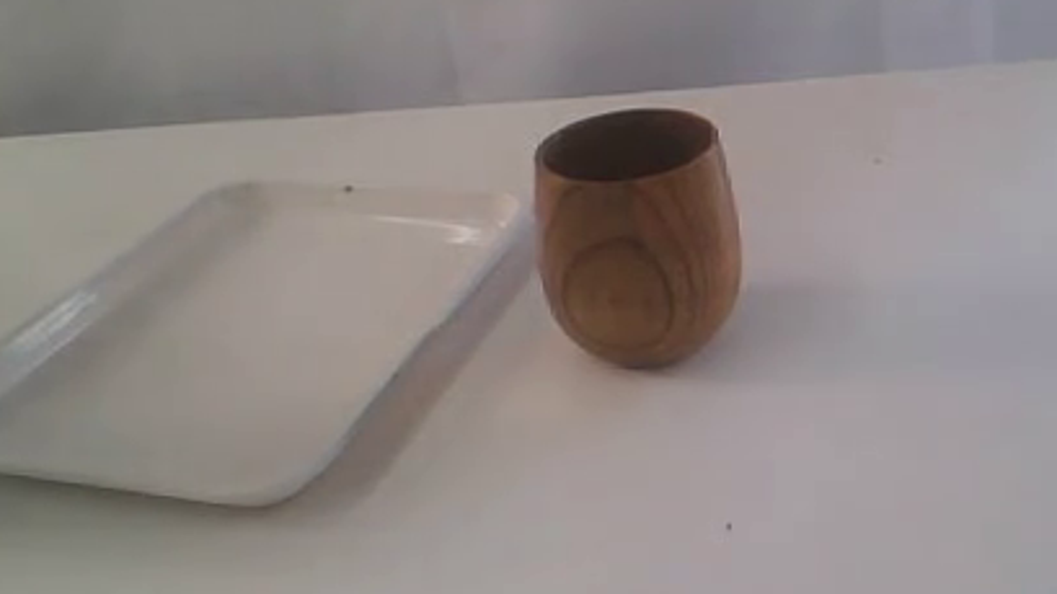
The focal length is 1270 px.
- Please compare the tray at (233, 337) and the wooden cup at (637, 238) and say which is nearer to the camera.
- The wooden cup
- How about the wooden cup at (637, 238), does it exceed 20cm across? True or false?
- False
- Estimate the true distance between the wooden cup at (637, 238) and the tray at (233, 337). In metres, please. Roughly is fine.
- ~0.20m
